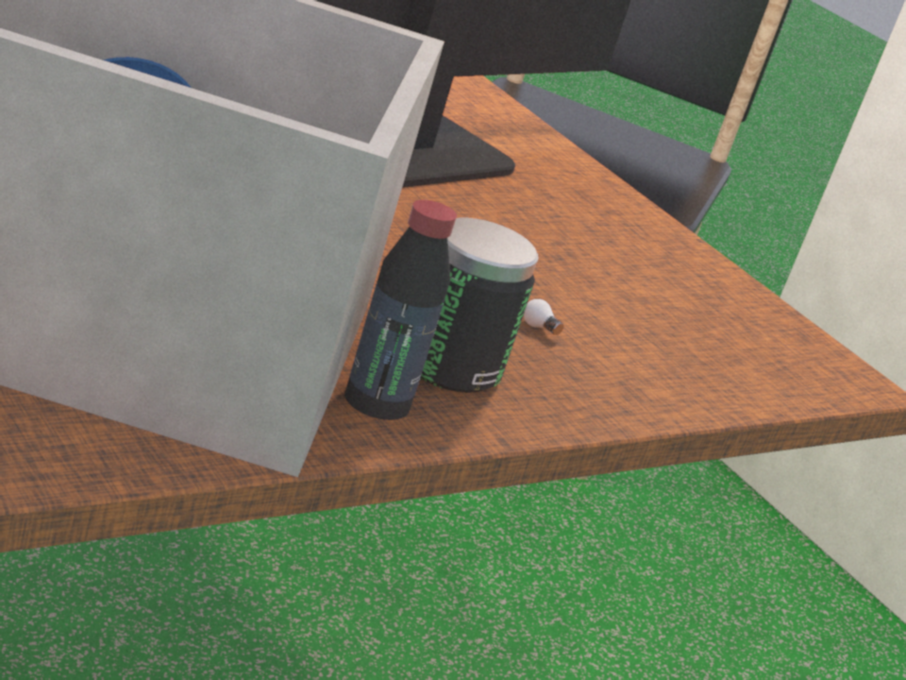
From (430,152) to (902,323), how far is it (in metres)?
1.123

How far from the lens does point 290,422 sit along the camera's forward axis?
958mm

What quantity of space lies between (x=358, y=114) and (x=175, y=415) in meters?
0.285

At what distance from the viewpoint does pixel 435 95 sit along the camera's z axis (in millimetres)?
1496

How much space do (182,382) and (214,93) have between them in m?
0.272

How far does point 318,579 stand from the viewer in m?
2.085

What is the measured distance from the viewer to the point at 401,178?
43.69 inches

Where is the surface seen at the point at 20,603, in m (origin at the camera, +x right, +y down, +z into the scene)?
(-0.522, 0.318, 1.877)

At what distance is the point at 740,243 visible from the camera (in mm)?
3688

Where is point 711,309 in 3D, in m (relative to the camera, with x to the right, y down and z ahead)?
(0.232, -0.028, 1.399)

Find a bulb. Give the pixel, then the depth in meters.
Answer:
(542, 316), 1.247 meters

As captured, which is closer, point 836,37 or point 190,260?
point 190,260

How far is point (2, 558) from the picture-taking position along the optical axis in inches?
76.40

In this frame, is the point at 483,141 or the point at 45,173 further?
the point at 483,141

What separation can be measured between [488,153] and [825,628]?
3.653ft

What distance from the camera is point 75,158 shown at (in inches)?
35.40

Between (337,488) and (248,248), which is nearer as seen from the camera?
(248,248)

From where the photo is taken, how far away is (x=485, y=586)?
217.9cm
